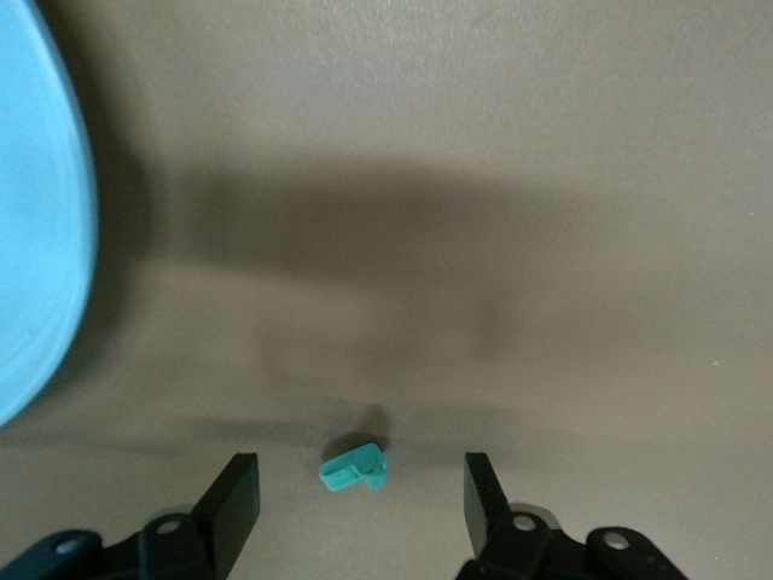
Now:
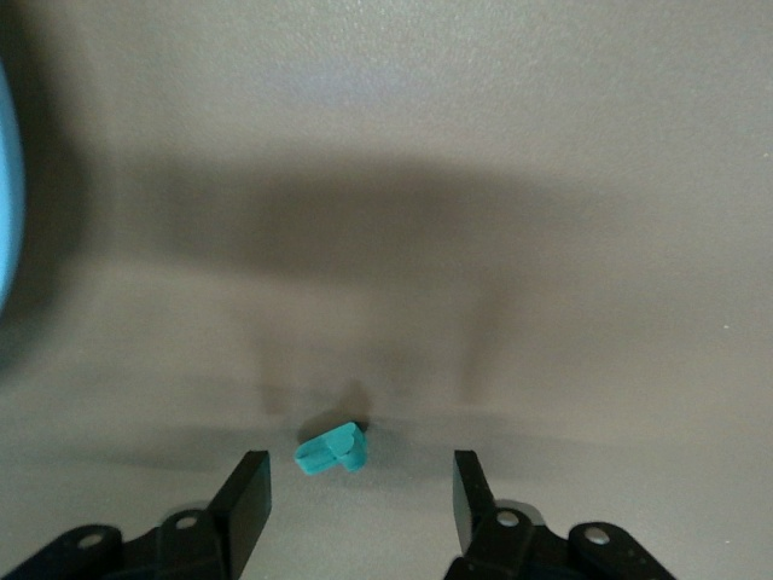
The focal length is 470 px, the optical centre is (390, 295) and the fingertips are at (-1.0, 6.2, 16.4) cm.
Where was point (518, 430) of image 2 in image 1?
[527, 431]
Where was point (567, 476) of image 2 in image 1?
[575, 476]
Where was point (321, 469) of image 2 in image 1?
[344, 485]
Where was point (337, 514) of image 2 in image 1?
[355, 526]
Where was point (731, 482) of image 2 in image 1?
[736, 485]
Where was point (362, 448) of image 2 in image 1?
[383, 467]
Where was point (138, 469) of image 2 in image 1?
[169, 460]
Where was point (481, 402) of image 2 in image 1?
[490, 404]
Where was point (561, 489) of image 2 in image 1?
[570, 489]
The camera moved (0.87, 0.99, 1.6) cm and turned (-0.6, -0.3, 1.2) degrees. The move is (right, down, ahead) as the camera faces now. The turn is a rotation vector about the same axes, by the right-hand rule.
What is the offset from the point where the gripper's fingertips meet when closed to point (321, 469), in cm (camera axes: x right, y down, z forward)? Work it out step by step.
Same point in image 1: (344, 485)
Lens distortion: small
Without the rotation = (344, 485) rotated by (0.6, 0.3, -1.2) degrees = (351, 480)
Shift in x = 351 - 321 = 30 px
Pixels from centre = 351 - 390 = -39 px
Depth = (focal length × move right - pixels from centre × move ahead) / shift = (470 × 0.87 - (-39) × 1.6) / 30 = (408.9 - (-62.4)) / 30 = 471.3 / 30 = 15.7 cm
Right of the camera = (x - centre x) × depth / focal length = (321 - 390) × 15.7 / 470 = -2.3 cm
Down from the camera = (y - centre y) × depth / focal length = (469 - 295) × 15.7 / 470 = 5.8 cm
Offset = (right, down, depth) - fingertips = (-2.3, 5.8, 15.7) - (-1.0, 6.2, 16.4) = (-1.3, -0.4, -0.7) cm
Between the fingers? yes
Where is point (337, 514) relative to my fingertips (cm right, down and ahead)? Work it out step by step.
Same point in image 1: (355, 526)
Lens distortion: small
Without the rotation = (355, 526) rotated by (0.6, 0.3, -1.2) degrees = (362, 520)
Shift in x = 362 - 337 = 25 px
Pixels from centre = 362 - 390 = -28 px
Depth = (focal length × move right - pixels from centre × move ahead) / shift = (470 × 0.87 - (-28) × 1.6) / 25 = (408.9 - (-44.8)) / 25 = 453.7 / 25 = 18.1 cm
Right of the camera = (x - centre x) × depth / focal length = (337 - 390) × 18.1 / 470 = -2.0 cm
Down from the camera = (y - centre y) × depth / focal length = (514 - 295) × 18.1 / 470 = 8.4 cm
Offset = (right, down, depth) - fingertips = (-2.0, 8.4, 18.1) - (-1.0, 6.2, 16.4) = (-1.0, 2.2, 1.7) cm
Between the fingers? no
